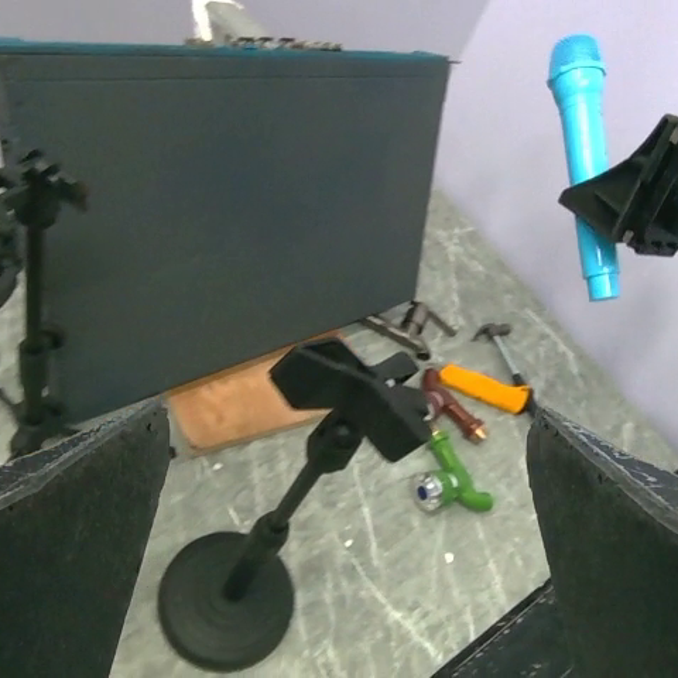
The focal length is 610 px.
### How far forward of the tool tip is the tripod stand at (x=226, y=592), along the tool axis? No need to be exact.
7 centimeters

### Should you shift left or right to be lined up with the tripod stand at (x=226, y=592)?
left

